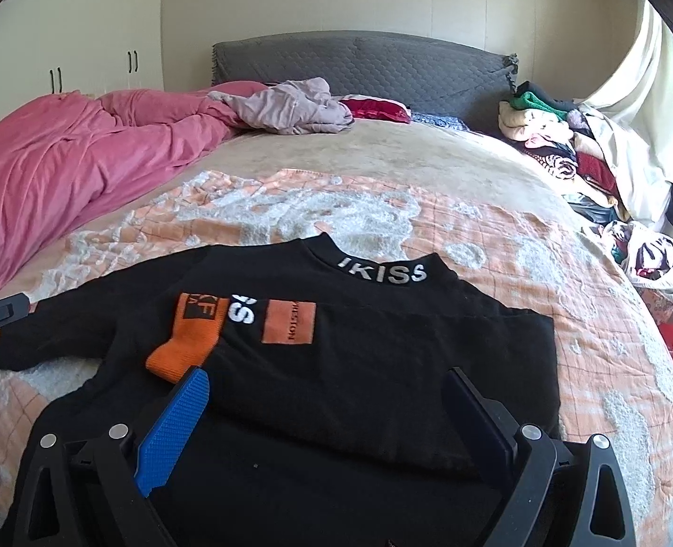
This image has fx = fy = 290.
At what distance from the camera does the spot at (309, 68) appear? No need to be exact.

~1.61 m

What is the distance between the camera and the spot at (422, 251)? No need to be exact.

~0.36 m

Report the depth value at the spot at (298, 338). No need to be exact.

~0.23 m

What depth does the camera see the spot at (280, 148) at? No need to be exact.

~0.80 m

